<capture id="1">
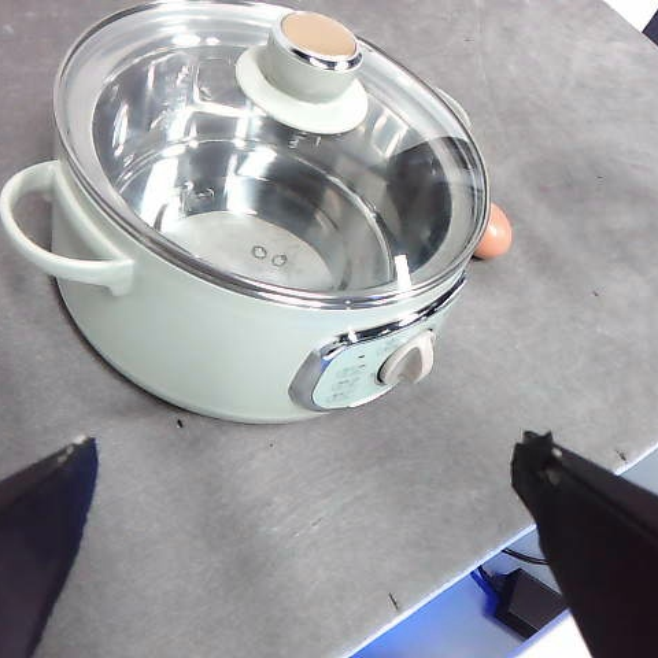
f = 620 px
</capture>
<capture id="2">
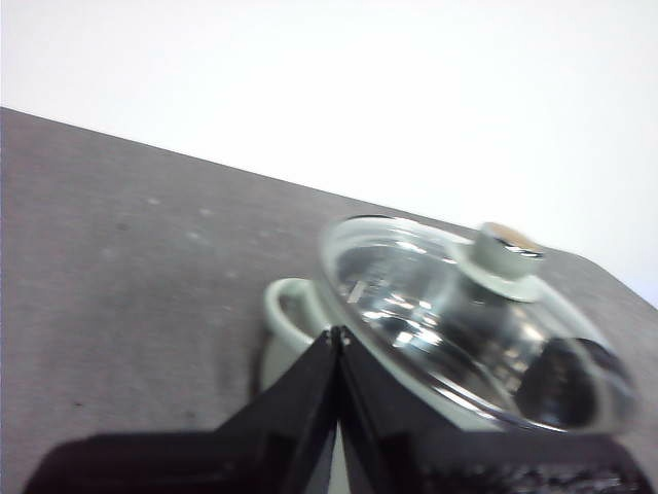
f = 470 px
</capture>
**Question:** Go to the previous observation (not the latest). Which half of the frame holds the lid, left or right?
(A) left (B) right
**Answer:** (A)

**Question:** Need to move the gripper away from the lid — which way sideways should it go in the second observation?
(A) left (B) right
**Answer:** (A)

